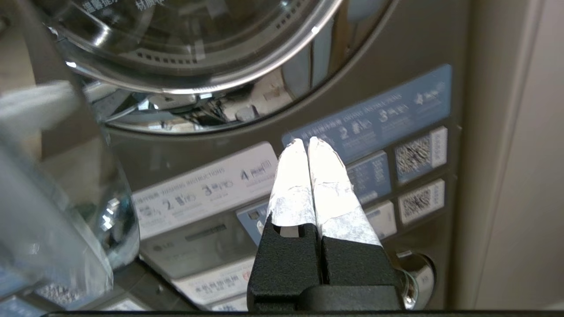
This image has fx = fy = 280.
Which object has the greater depth, point (413, 39) or point (392, 157)? -> Point (392, 157), it's more distant.
What's farther from the viewpoint: point (124, 103) or point (376, 160)? -> Looks like point (376, 160).
Please report the distance between the lens and point (208, 274). (Unit: mm) No need to be exact. -> Roughly 582 mm from the viewpoint.
Looking at this photo, what's the depth of point (176, 266) in mm? No need to be exact. -> The camera is 551 mm from point (176, 266).
Estimate the distance from the camera to point (508, 292). (Unit: mm) No need to be exact. -> Roughly 964 mm.
